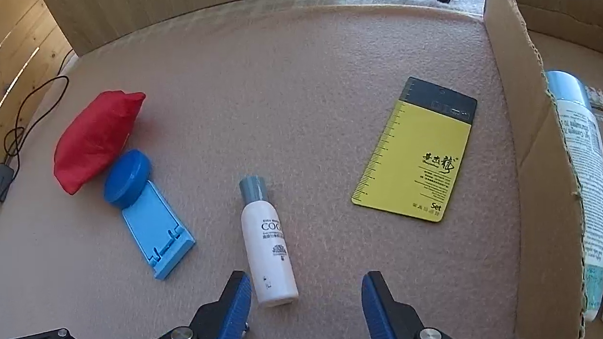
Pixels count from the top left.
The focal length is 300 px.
Query: Between the claim that the red pouch is further left than the yellow notepad and the claim that the yellow notepad is further left than the red pouch, which is mistaken, the first claim or the second claim?
Result: The second claim.
Query: If the picture were mirrored top-to-bottom, would the yellow notepad then sit nearer the bottom edge than the large white bottle @ column 265, row 245?
Result: Yes.
Query: Which way do you tap the large white bottle @ column 265, row 245, left or right in this view, to close the gap between it and the yellow notepad?
Result: Right.
Query: To tow the large white bottle @ column 265, row 245 farther from the red pouch, which way should the robot drag it, left or right?
Result: Right.
